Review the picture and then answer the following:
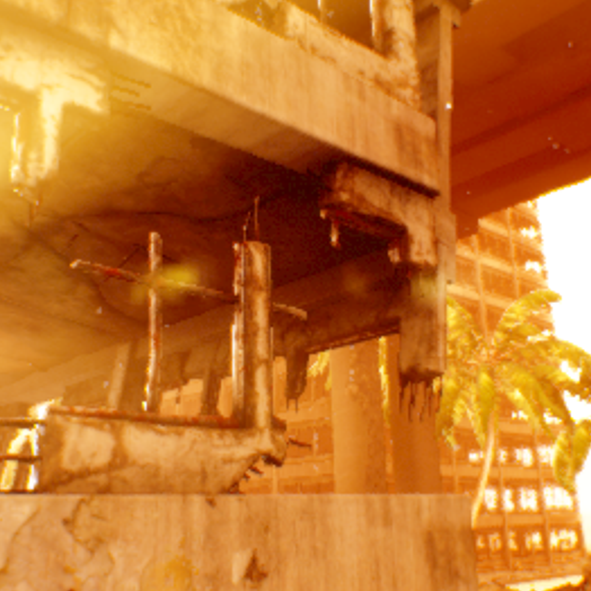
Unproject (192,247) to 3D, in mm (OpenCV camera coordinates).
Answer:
(-1007, -480, 7021)

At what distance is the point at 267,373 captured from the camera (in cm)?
427

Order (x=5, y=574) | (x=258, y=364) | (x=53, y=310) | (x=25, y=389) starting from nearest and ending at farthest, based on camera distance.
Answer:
1. (x=5, y=574)
2. (x=258, y=364)
3. (x=53, y=310)
4. (x=25, y=389)

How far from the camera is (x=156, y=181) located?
6.01 meters

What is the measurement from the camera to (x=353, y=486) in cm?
2266

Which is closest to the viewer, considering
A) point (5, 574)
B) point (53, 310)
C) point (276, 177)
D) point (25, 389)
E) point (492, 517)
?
point (5, 574)

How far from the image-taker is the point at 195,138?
17.5 ft

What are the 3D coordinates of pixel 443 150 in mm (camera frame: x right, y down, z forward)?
(1402, -1394, 6867)

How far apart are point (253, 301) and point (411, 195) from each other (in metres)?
1.97

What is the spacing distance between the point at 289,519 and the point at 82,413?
1.30m

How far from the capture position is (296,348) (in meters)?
7.39

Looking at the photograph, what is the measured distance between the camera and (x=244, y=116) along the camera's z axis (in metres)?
4.57

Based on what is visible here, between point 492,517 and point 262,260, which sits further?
point 492,517

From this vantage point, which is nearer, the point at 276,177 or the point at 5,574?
the point at 5,574

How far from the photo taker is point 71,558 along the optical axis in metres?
3.13

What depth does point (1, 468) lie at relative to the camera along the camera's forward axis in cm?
1296

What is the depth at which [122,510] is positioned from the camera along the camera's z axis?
3.34 metres

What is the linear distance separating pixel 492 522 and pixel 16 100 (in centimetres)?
4735

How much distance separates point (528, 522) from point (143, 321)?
4597 centimetres

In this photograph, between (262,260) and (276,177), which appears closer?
(262,260)

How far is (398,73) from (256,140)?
174cm

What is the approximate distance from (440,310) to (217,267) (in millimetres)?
2381

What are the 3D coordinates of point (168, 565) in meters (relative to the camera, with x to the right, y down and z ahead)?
(-0.61, 1.27, 3.43)
